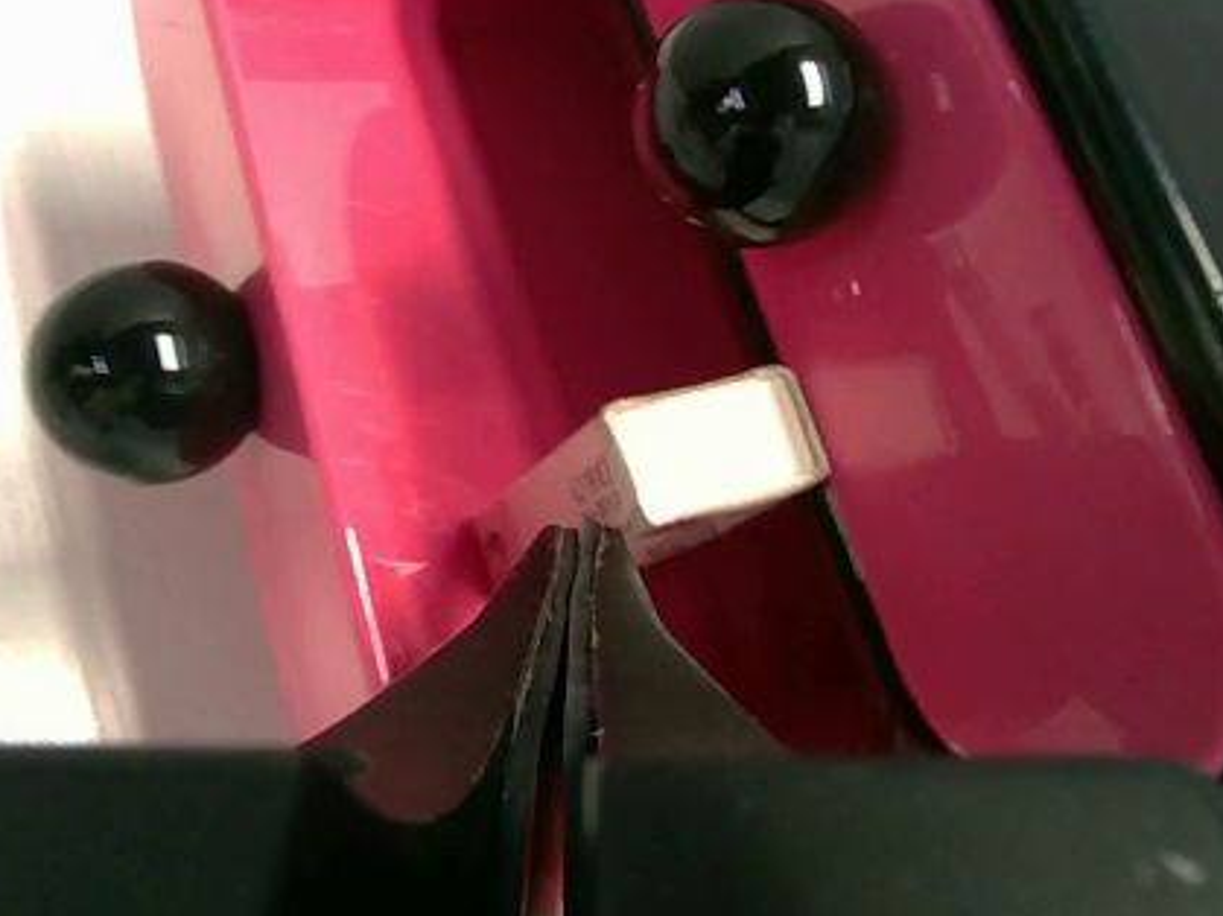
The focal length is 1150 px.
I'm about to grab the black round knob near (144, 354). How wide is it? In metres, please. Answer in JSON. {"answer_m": 0.027}
